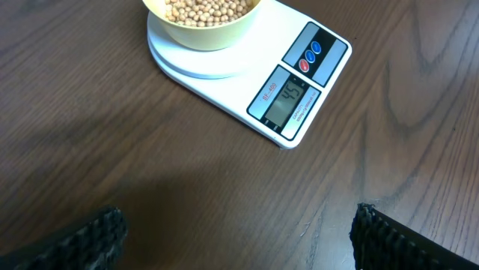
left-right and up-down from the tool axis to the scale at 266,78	Right 2.7 centimeters, up 1.4 centimeters
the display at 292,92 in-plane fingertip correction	Right 5.4 centimeters, up 0.0 centimeters
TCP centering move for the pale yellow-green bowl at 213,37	Left 2.4 centimeters, up 5.5 centimeters
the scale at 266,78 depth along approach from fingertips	18.4 centimeters
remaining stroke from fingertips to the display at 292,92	17.7 centimeters
